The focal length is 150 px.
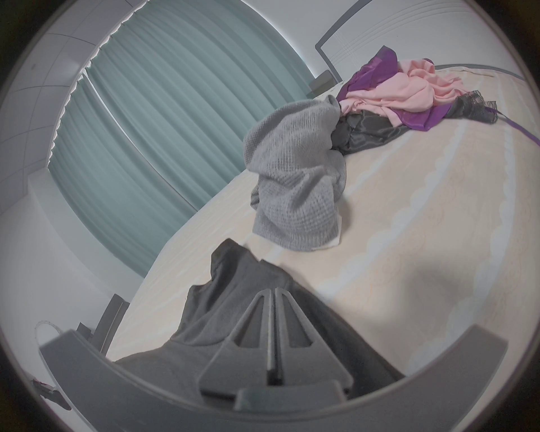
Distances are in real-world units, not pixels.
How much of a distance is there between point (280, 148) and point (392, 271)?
0.453 ft

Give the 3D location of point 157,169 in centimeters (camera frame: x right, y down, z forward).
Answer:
(-110.9, -45.8, 118.2)

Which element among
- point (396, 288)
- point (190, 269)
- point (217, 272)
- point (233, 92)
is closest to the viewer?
point (396, 288)

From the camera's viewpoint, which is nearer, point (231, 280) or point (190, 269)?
point (231, 280)

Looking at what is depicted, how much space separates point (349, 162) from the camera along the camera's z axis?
0.662 ft

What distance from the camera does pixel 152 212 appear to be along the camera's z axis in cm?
137.8

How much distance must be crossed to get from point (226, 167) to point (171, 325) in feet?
4.316

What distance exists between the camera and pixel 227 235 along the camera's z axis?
0.965 ft

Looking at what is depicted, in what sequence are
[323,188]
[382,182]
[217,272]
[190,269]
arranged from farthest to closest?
1. [190,269]
2. [217,272]
3. [382,182]
4. [323,188]

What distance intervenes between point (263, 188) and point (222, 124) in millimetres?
1310

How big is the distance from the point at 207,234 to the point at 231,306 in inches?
12.77

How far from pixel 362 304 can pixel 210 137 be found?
1.444 m

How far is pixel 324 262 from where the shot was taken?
11.6 centimetres

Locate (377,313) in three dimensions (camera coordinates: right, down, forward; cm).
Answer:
(6.4, 5.8, 6.4)

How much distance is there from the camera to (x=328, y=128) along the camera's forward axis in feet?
0.580

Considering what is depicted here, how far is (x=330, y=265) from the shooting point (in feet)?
0.362

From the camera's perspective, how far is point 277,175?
0.122 m

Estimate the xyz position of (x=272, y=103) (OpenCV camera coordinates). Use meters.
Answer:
(0.025, -1.010, 1.121)

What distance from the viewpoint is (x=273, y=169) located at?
0.418ft

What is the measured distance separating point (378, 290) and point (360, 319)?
0.021 m

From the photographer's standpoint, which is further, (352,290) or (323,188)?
(323,188)

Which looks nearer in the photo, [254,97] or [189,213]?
[254,97]

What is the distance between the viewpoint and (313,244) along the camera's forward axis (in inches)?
4.57
